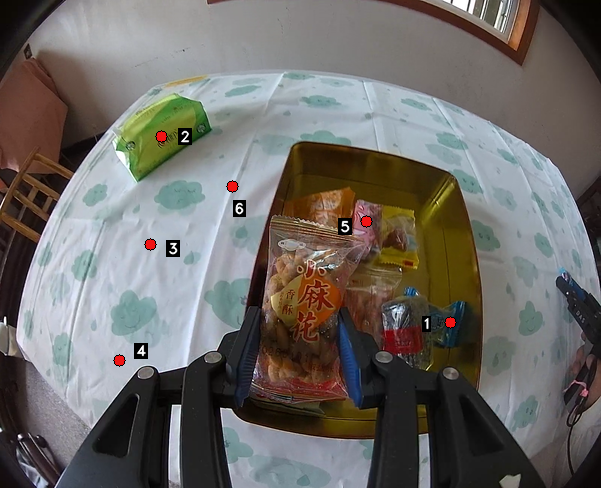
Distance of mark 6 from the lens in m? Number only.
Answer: 0.246
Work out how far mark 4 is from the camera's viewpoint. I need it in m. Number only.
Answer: 0.162
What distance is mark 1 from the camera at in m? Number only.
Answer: 0.161
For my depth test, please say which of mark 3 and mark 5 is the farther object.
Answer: mark 3
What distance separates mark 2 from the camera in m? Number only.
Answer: 0.238
